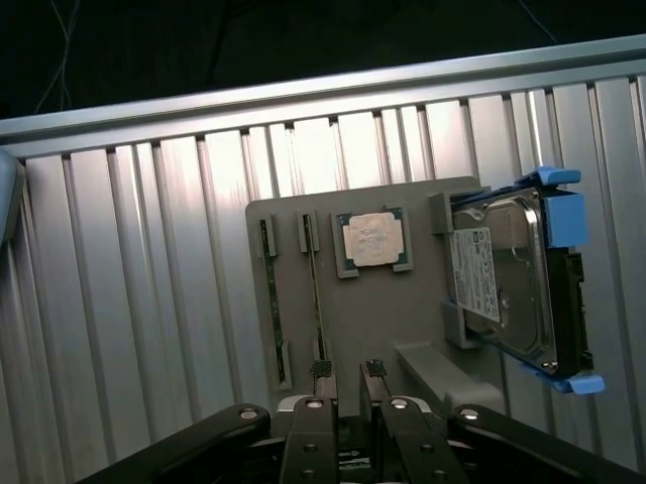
The distance between the lens and the grey holder located at (x=394, y=313) is 0.348 meters.
The surface at (x=235, y=136) is at a depth of 0.353 meters.
A straight line from the ram located at (x=316, y=303) to the grey holder located at (x=394, y=313) would be 0.069 meters long.
The photo places the ram located at (x=316, y=303) at a depth of 0.340 meters.
